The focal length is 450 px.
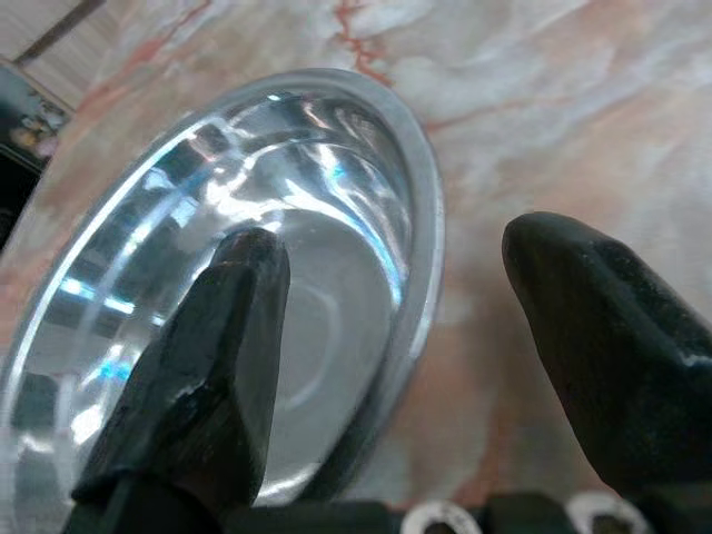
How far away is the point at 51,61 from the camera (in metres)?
0.93

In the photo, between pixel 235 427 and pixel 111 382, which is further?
pixel 111 382

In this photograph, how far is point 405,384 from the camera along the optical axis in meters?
0.09

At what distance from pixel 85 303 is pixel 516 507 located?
0.538ft

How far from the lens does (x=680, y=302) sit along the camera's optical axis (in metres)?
0.06

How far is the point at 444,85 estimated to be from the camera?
0.17 m

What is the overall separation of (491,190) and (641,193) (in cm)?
3.9

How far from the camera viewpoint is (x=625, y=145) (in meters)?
0.12

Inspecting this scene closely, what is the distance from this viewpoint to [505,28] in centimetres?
17.4

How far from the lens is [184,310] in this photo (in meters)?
0.07

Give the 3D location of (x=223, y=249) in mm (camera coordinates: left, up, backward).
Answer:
(25, 2, -86)

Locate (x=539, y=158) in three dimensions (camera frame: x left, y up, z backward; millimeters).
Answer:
(-55, 31, -135)

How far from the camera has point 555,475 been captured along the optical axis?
0.283 ft

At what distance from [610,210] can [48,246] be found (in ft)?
1.10

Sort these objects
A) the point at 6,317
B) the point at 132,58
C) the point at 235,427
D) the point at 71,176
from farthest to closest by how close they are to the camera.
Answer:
1. the point at 132,58
2. the point at 71,176
3. the point at 6,317
4. the point at 235,427

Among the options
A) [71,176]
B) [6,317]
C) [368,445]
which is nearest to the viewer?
[368,445]

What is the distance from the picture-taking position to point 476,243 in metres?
0.13

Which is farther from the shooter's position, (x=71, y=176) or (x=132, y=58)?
(x=132, y=58)

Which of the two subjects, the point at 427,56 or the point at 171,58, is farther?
the point at 171,58

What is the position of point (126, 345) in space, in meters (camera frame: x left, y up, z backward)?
(0.087, -0.031, -0.169)

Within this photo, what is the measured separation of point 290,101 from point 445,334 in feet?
0.30

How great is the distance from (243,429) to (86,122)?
45.2 centimetres
